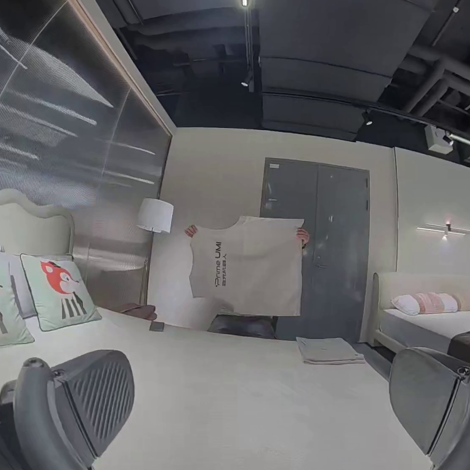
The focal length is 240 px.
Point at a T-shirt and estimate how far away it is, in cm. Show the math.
Position in the image: (248, 262)
Edges: (192, 264), (301, 267)
Size in the image = sqrt((301 - 192)^2 + (267 - 264)^2) = 109 px
Real size: about 64.7 cm
Distance = focal length * real size / size in the image = 240 * 64.7 / 109 = 142.5 cm
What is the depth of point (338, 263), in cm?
293.7
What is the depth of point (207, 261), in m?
1.383
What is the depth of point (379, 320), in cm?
259.0
